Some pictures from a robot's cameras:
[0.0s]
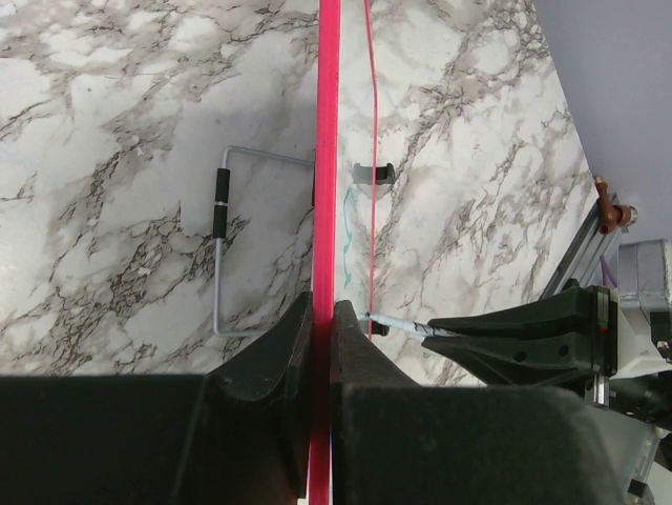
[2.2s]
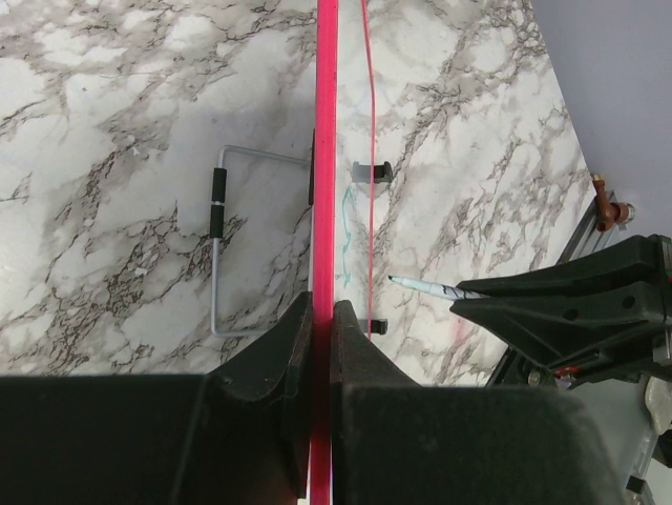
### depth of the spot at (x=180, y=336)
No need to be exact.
0.32 m

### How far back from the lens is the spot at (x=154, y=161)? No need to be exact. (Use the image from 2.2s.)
0.30 m

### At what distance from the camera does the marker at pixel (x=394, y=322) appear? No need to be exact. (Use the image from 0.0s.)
0.36 m

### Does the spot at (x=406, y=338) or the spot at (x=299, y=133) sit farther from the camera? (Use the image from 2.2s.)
the spot at (x=406, y=338)

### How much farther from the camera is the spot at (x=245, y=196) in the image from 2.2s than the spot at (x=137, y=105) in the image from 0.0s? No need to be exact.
0.05 m

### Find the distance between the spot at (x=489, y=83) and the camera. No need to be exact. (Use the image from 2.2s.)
0.54 m

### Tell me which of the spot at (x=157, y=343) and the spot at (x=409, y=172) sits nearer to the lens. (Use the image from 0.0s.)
the spot at (x=157, y=343)

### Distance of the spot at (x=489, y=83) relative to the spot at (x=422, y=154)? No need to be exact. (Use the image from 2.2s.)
0.17 m

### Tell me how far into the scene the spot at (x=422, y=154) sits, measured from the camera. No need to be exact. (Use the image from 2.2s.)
0.47 m

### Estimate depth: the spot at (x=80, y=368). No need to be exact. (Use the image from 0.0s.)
0.28 m

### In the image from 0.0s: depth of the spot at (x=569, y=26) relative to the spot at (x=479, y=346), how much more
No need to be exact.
0.31 m

